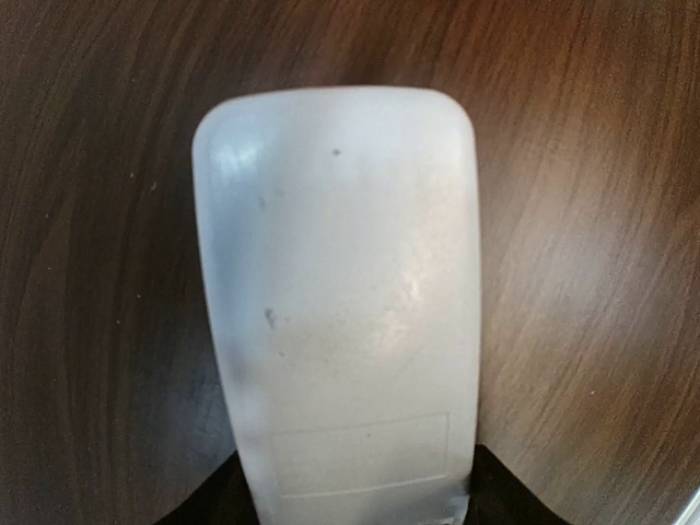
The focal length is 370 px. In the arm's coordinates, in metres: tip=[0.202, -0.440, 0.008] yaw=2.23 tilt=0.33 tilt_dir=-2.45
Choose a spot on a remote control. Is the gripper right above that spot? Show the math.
Remote control: at (340, 284)
Where the gripper would land: (363, 464)
Offset right in the picture ~ -0.005 m
Offset up in the picture ~ 0.053 m
Picture right, in the arm's axes = (cos(yaw), sin(yaw)) = (cos(2.23), sin(2.23)) = (-0.612, 0.790)
Picture up, in the arm's axes = (-sin(yaw), cos(yaw)) = (-0.790, -0.612)
Move = offset right * picture right + offset up * picture up = -0.005 * (-0.612, 0.790) + 0.053 * (-0.790, -0.612) = (-0.039, -0.036) m
Goal = tip + move = (0.202, -0.440) + (-0.039, -0.036) = (0.163, -0.476) m
Distance to move = sqrt((-0.039)**2 + (-0.036)**2) = 0.053 m
Lined up (within 0.02 m)? 0.053 >= 0.02, so no
